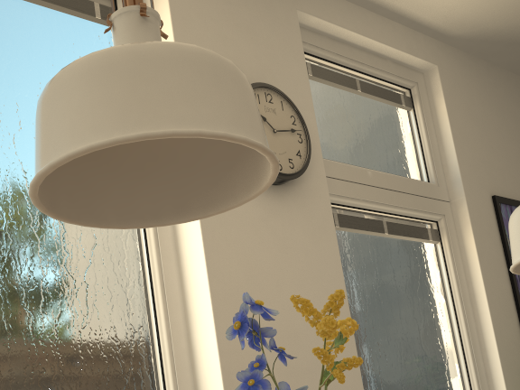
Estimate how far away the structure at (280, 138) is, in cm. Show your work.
Edges: (265, 83), (287, 181)
Actual span ≈ 36.3 cm
Apparent span = √((287 - 265)² + (181 - 83)²) = 100 px
Focal length ≈ 800 px
Distance from the camera = focal length · actual span / apparent span = 800 · 36.3 / 100 = 290.4 cm
